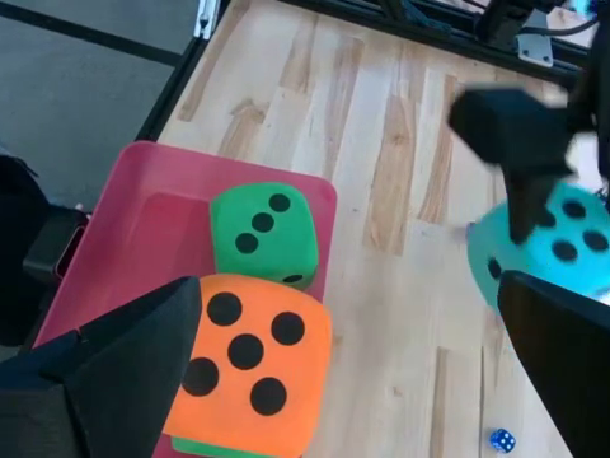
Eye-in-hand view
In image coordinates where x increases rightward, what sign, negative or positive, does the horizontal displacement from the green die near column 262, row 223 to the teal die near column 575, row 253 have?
positive
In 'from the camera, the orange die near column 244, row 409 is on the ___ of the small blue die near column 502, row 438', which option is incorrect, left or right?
right
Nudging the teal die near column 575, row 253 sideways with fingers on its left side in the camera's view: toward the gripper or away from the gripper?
away from the gripper
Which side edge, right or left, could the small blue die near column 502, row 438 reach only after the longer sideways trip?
left
